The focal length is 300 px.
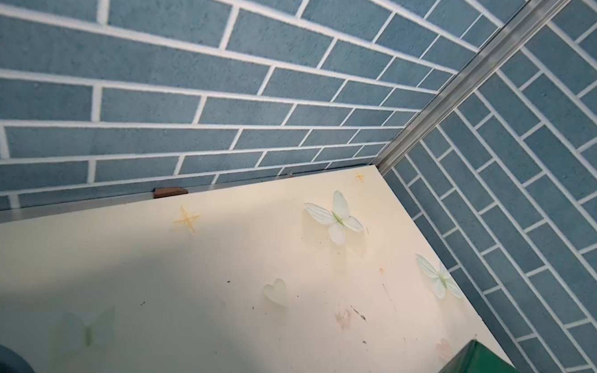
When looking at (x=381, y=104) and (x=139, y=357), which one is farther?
(x=381, y=104)

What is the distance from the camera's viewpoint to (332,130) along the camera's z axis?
1.558 feet

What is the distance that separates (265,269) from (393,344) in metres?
0.206

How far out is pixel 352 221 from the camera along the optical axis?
0.516 m

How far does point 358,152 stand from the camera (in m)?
0.608

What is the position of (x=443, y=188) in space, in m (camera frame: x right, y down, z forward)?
(0.292, 0.007, 0.628)

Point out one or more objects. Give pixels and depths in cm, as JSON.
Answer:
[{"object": "table", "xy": [234, 273], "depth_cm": 34.1}]

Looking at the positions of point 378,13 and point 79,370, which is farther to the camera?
point 378,13

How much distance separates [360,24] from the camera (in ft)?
1.059

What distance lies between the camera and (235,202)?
40.4 cm

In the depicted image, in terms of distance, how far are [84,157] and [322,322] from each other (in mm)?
305

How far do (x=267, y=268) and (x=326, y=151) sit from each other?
0.230 metres

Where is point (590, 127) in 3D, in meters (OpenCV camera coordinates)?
(0.426, -0.078, 0.474)

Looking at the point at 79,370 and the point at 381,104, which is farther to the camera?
the point at 381,104

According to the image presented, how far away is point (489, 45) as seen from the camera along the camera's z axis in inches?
20.70

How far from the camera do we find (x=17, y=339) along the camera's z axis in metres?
0.212

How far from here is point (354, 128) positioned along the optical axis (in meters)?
0.512

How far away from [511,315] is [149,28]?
691mm
